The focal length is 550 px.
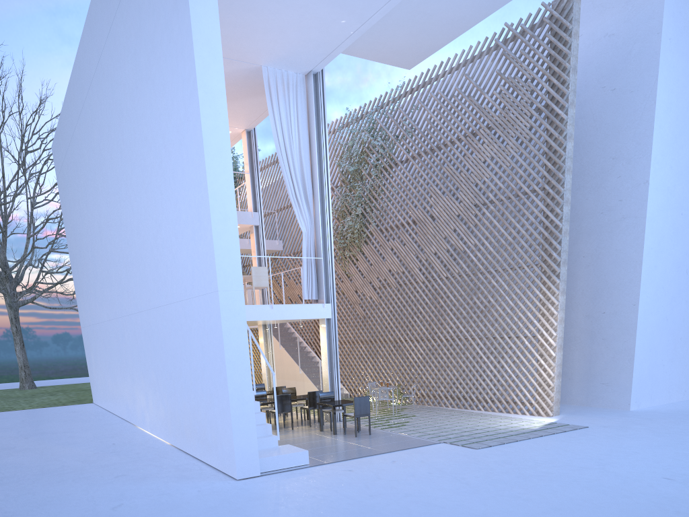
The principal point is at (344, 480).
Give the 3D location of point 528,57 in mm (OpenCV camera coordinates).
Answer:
(1921, -4421, 5781)

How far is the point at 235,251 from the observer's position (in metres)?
3.91

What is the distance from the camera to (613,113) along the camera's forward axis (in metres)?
6.18

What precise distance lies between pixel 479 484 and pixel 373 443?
1.72 meters

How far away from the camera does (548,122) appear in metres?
5.81

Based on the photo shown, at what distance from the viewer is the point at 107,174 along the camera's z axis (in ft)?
20.3

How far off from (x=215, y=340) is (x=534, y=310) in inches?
154

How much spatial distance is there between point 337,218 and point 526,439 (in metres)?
5.43

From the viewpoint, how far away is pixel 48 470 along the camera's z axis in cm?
494

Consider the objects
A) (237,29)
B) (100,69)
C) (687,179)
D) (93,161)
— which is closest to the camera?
(237,29)

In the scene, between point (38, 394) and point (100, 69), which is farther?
point (38, 394)

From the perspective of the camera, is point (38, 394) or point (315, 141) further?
point (38, 394)

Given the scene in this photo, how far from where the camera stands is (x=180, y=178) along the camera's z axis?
416cm

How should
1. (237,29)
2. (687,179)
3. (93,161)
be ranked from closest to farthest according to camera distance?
(237,29)
(687,179)
(93,161)

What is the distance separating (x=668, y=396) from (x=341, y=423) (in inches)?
164

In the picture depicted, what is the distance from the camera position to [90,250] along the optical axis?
314 inches

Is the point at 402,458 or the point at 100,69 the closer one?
the point at 402,458

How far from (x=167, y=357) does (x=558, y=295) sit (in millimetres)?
4249

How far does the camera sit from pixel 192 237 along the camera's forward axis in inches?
164

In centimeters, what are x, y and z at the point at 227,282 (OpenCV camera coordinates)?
(-83, -141, 393)

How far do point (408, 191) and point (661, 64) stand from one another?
2.98m

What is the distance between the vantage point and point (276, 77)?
5.77 meters

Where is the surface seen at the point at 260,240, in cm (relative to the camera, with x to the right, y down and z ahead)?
(-118, -337, 776)
